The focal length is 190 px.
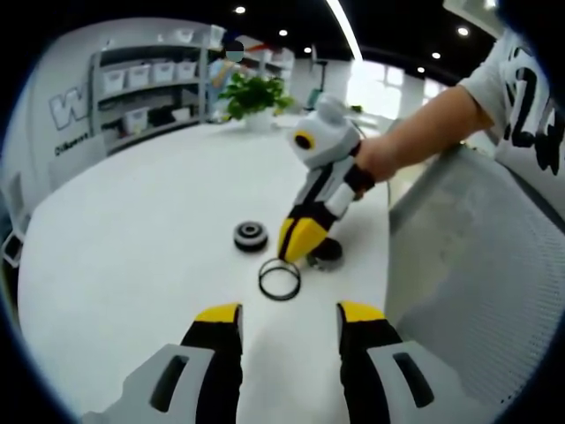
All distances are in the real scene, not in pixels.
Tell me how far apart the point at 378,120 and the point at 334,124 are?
4981mm

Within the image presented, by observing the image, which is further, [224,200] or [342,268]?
[224,200]

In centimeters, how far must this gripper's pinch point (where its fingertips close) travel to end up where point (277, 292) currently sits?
6.9

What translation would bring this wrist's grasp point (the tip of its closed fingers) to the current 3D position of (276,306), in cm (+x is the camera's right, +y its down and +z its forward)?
(-1.3, 2.7, 5.3)

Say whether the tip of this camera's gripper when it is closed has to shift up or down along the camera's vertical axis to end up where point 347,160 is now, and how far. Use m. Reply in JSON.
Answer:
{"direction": "up", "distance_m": 0.123}

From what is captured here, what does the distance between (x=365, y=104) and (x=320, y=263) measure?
200.73 inches

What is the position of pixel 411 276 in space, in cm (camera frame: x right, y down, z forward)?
(18.1, 8.5, 22.0)

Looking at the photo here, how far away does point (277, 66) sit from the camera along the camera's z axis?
302.8 cm

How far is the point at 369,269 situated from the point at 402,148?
172 mm

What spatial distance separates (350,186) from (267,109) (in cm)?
78.6

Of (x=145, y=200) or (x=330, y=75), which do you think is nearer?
(x=145, y=200)

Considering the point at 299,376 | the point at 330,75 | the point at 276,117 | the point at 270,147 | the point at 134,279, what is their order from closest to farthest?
the point at 299,376, the point at 134,279, the point at 270,147, the point at 276,117, the point at 330,75

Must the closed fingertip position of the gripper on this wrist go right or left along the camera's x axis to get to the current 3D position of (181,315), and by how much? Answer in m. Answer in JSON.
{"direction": "left", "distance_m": 0.105}

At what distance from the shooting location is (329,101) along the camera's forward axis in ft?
0.593

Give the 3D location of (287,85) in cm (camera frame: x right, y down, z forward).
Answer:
(1.3, -314.5, 369.2)

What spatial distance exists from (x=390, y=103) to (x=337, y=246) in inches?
202.14

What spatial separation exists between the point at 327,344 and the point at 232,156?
514 mm

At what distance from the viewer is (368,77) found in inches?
137.61

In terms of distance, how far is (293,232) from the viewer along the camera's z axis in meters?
0.195

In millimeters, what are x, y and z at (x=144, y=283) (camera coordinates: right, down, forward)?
(-165, 76, 162)

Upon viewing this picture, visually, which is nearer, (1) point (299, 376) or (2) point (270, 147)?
(1) point (299, 376)

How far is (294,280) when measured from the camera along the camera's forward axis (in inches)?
7.68

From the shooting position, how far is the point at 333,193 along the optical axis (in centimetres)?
18.6

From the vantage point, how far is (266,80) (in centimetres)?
70.6

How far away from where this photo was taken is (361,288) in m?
0.188

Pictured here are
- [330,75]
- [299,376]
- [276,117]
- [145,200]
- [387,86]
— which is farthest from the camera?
[330,75]

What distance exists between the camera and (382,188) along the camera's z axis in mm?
409
